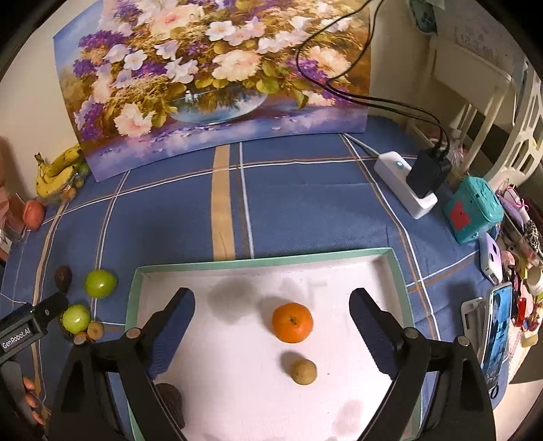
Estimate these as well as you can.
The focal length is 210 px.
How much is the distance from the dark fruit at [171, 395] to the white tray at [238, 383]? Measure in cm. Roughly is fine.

Around 7 centimetres, point to point.

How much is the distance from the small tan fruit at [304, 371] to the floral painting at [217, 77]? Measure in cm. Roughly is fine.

Around 40 centimetres, point to point.

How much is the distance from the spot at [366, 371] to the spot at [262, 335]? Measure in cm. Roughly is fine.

Around 12 centimetres, point to point.

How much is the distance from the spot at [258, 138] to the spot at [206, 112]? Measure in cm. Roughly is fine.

Around 10 centimetres, point to point.

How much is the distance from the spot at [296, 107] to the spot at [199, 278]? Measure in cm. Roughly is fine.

Around 31 centimetres, point to point.

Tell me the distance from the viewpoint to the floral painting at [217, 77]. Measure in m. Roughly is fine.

Estimated at 0.26 metres.

